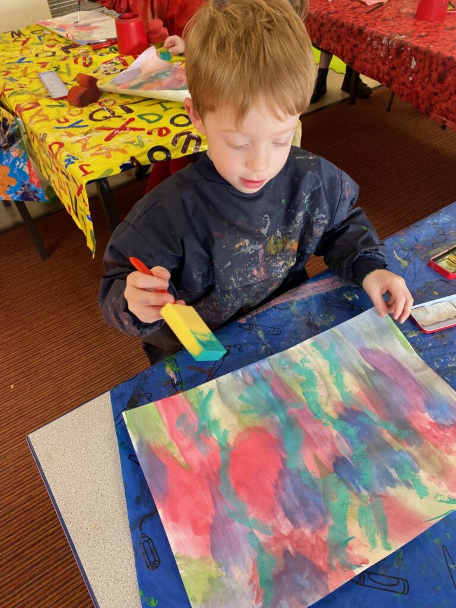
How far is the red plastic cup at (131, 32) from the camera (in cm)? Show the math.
Endpoints: (132, 13), (132, 56)
True size ≈ 14.0 cm
Size in the image = 56 - 13 = 43 px
Focal length ≈ 450 px
Distance from the camera = focal length * true size / size in the image = 450 * 14.0 / 43 = 146.5 cm
